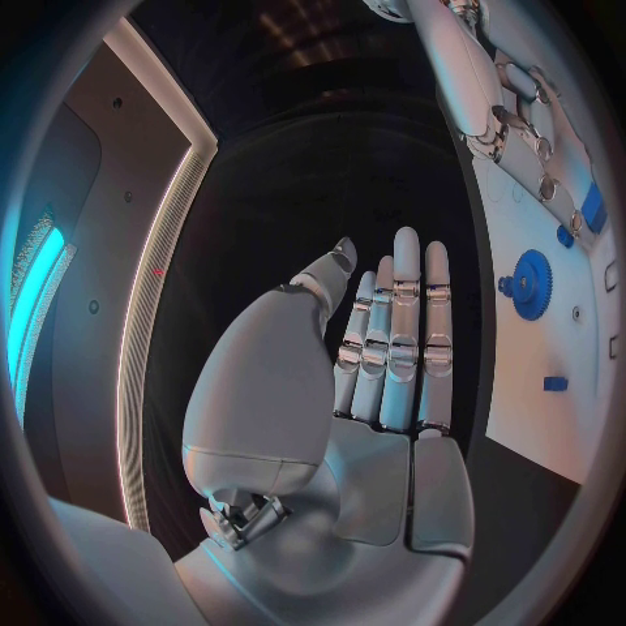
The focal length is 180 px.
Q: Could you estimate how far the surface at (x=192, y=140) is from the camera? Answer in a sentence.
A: The camera is separated from the surface at (x=192, y=140) by 1.052 m.
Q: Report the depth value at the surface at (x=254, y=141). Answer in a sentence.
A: The camera is separated from the surface at (x=254, y=141) by 0.996 m.
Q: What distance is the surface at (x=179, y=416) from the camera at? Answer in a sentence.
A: Relative to the camera, the surface at (x=179, y=416) sits at a depth of 0.697 m.
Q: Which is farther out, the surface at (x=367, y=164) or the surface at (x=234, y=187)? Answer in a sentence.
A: Of the surface at (x=367, y=164) and the surface at (x=234, y=187), the one sitting further away is the surface at (x=234, y=187).
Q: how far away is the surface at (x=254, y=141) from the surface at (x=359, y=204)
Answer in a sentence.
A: The vector from the surface at (x=359, y=204) to the surface at (x=254, y=141) has a length of 1.016 m.
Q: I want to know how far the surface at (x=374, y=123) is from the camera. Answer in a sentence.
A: The camera sees the surface at (x=374, y=123) at a depth of 0.618 m.
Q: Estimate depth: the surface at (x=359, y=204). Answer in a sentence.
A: The camera's distance to the surface at (x=359, y=204) comes out to 0.539 m.
